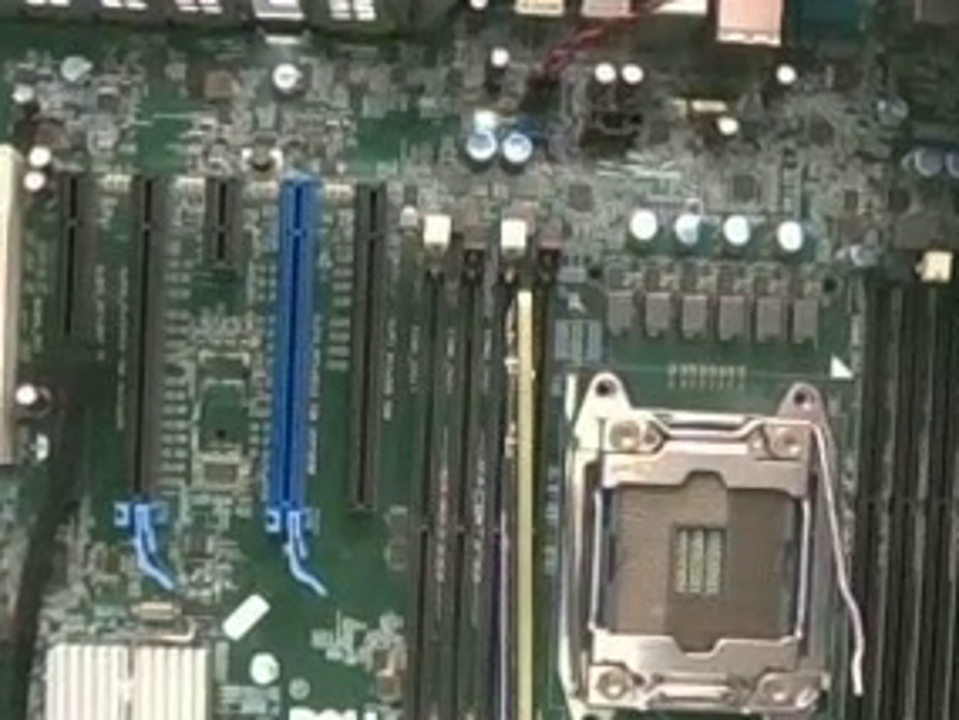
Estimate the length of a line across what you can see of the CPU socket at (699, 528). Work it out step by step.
Actual size ≈ 8.3 cm
Endpoints: (693, 712), (704, 416)
Apparent size = √((704 − 693)² + (712 − 416)²) = 296 px
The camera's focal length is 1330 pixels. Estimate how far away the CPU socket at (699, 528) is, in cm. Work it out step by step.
Depth = focal length × actual size / apparent size = 1330 × 8.3 / 296 = 37.3 cm
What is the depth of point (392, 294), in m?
0.370
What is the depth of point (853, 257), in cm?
37.0
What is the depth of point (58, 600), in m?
0.371
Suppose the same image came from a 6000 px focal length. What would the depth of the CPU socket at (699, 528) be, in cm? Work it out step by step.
Depth = focal length × actual size / apparent size = 6000 × 8.3 / 296 = 168.2 cm
